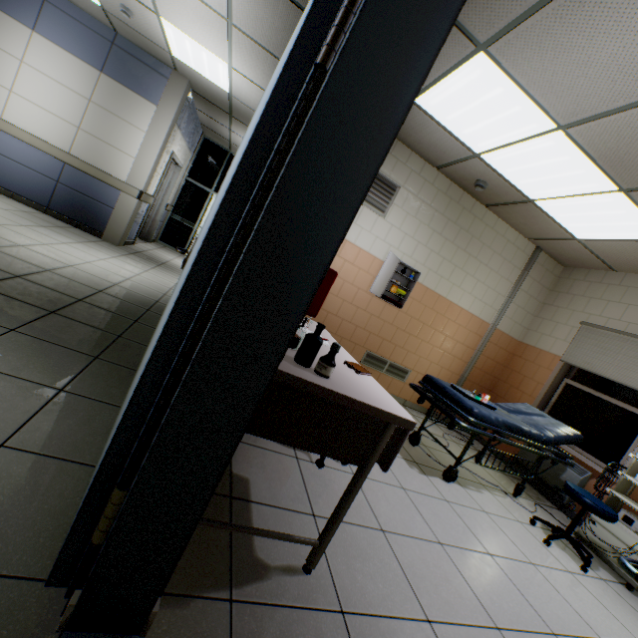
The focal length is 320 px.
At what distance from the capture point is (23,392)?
1633 millimetres

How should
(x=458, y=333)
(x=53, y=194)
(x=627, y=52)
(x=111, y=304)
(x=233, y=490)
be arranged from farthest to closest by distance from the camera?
(x=53, y=194) → (x=458, y=333) → (x=111, y=304) → (x=627, y=52) → (x=233, y=490)

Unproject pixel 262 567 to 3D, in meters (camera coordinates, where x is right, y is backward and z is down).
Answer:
(-0.24, -1.37, 1.07)

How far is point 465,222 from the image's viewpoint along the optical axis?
4746 millimetres

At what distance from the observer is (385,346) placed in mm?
4926

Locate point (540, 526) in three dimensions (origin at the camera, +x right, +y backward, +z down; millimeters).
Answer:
(2283, -3283, 2139)

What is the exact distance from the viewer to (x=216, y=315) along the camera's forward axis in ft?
2.53

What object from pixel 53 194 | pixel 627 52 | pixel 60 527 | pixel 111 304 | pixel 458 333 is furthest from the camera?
pixel 53 194

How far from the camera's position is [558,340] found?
5.01 m

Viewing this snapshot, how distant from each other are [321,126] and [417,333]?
4.61m

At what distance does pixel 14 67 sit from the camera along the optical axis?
201 inches

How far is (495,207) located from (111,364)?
5.06 meters

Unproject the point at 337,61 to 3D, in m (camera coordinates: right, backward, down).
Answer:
(0.04, -0.70, -0.57)

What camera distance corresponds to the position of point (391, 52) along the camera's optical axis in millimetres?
725

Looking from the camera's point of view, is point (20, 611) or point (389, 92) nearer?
point (389, 92)

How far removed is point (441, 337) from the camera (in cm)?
515

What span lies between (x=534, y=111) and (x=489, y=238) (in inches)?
95.7

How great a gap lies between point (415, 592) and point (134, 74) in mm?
7788

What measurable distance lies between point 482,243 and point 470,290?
2.42 ft

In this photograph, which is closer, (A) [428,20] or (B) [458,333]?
(A) [428,20]

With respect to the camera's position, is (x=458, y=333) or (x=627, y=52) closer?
(x=627, y=52)

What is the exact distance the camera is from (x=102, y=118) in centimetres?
556

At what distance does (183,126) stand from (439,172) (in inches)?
216
